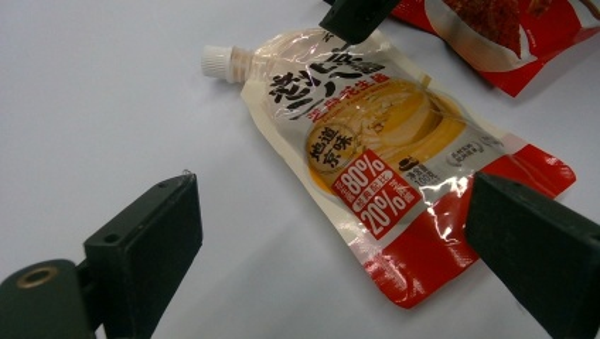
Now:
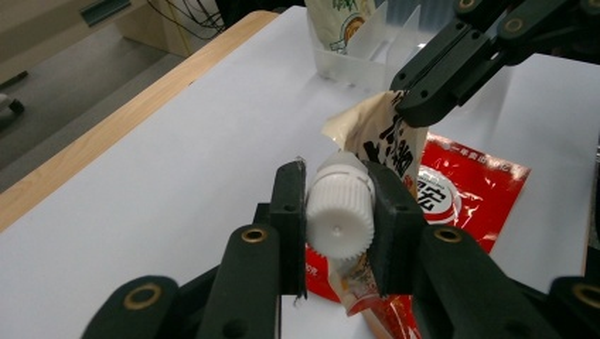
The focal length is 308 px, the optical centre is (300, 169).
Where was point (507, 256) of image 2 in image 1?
out of view
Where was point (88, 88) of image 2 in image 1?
out of view
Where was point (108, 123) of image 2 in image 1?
out of view
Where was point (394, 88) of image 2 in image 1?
moved
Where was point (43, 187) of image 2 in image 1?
out of view
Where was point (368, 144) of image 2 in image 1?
moved
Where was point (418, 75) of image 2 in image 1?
moved
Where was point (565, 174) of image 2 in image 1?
out of view
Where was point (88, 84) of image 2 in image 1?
out of view
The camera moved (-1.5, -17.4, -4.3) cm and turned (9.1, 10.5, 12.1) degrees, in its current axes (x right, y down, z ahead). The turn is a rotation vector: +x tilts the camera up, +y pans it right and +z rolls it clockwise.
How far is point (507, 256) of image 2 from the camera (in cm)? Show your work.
Match in image 1: out of view, so can't triangulate
Depth ≈ 26.2 cm
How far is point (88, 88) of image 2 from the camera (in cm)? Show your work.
Match in image 1: out of view, so can't triangulate
Depth ≈ 152.8 cm
